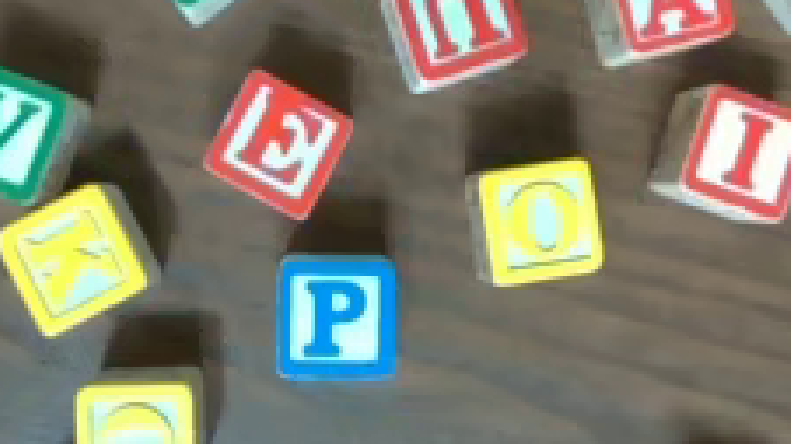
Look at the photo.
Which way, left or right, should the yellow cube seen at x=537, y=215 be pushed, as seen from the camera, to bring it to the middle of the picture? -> left
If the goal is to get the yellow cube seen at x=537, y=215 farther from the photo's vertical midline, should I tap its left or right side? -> left
